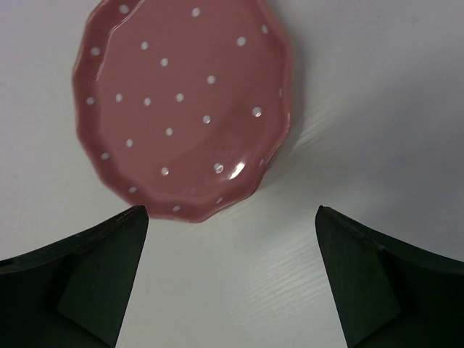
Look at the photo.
### How much space is there between your fingertips and the top pink plate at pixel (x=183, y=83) in inches? A rough figure will do.
5 inches

